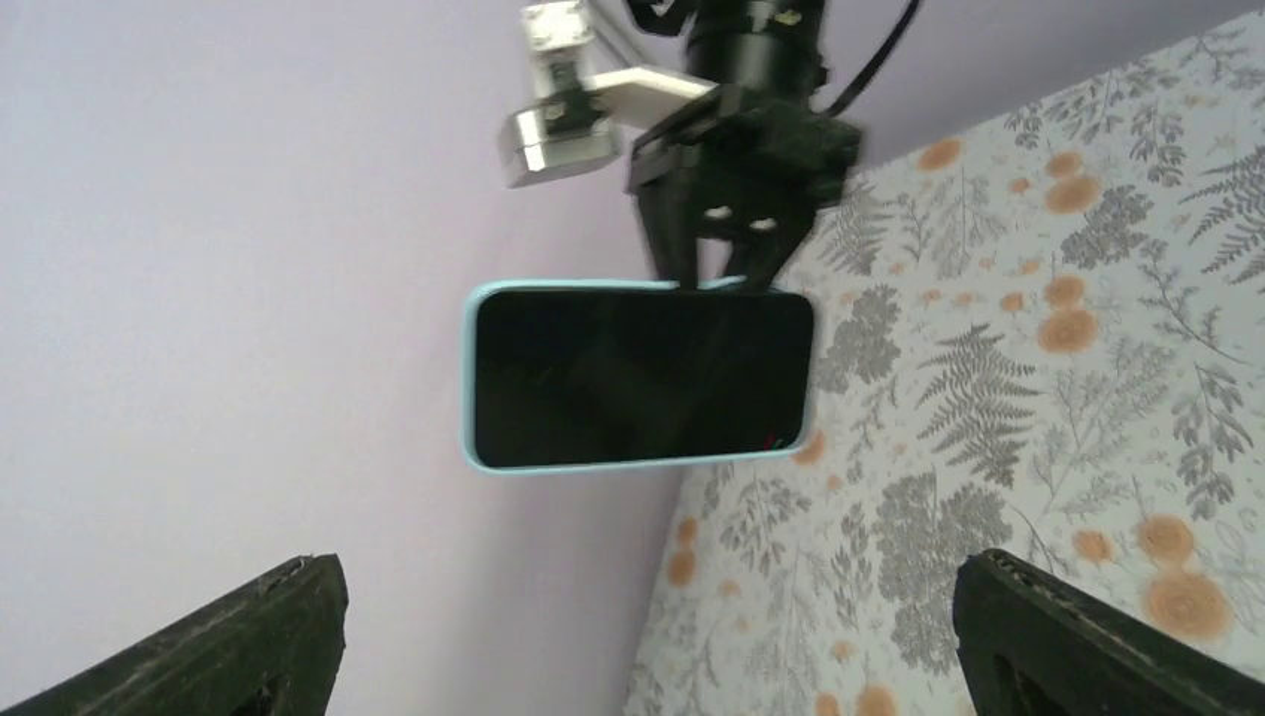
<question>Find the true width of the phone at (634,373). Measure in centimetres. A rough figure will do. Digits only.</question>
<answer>7</answer>
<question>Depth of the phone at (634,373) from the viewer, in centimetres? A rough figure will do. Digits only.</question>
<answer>26</answer>
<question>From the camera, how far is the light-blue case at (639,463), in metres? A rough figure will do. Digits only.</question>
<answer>0.26</answer>
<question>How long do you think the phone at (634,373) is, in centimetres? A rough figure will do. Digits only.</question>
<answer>14</answer>
